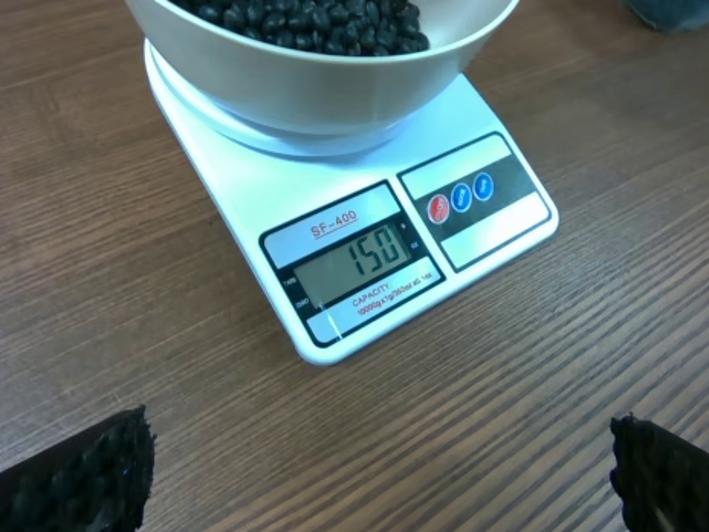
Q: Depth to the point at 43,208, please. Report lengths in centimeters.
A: About 23.1 cm
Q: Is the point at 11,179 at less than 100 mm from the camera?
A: No
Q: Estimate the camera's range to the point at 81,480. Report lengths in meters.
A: About 0.078 m
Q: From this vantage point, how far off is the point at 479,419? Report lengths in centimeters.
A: About 22.2 cm
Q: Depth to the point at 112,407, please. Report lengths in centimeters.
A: About 20.3 cm
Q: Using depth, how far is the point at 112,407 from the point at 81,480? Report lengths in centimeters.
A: About 13.8 cm
